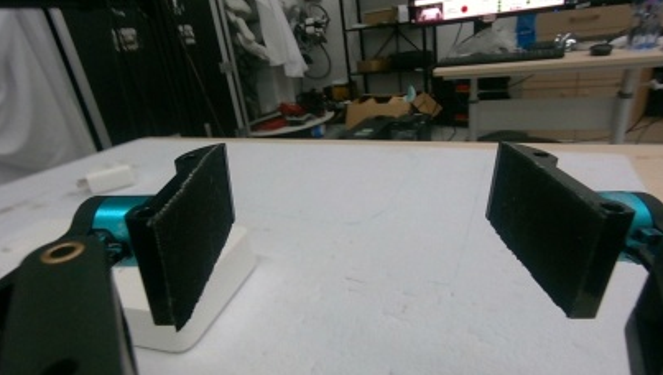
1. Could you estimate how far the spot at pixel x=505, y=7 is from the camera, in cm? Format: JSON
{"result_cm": 142.1}
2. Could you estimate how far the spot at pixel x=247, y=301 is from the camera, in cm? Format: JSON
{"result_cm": 22.6}
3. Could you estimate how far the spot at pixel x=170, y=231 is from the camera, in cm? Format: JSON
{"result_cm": 7.3}
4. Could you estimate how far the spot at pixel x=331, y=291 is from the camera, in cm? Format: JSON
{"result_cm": 22.4}
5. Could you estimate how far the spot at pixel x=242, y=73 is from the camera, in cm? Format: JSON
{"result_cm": 285.0}
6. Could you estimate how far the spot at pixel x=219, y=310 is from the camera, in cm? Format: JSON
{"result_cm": 21.6}
